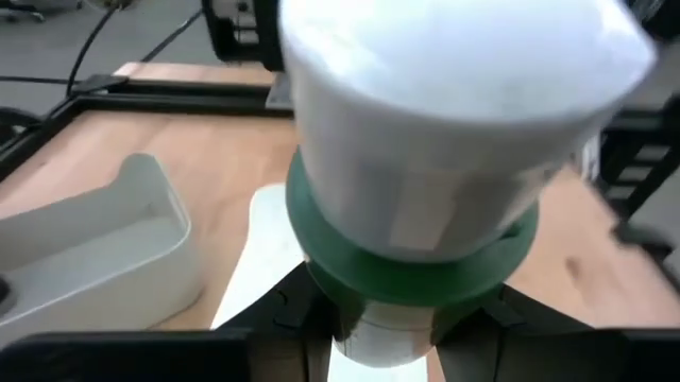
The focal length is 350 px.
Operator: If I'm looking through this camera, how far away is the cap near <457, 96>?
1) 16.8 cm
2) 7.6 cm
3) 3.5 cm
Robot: 3
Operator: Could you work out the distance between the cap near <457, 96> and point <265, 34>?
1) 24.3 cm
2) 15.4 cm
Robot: 2
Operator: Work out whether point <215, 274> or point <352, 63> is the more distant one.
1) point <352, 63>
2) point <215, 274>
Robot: 2
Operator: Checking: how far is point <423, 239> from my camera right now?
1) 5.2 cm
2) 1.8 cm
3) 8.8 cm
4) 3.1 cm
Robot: 1
